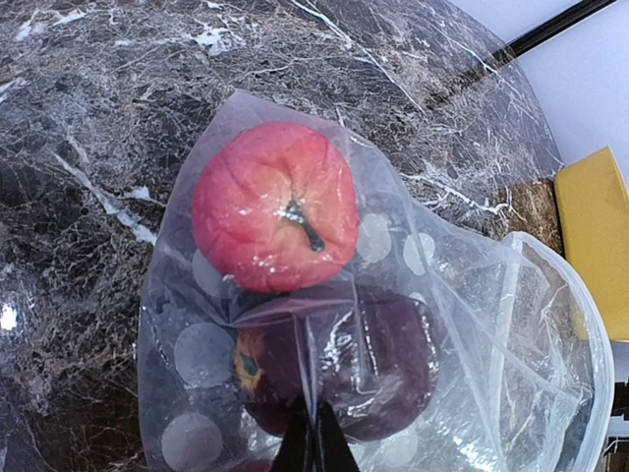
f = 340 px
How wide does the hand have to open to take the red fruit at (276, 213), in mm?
58mm
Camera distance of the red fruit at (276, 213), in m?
0.107m
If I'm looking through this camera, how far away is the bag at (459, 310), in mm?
228mm
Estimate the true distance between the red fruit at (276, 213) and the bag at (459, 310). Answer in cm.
18.3cm
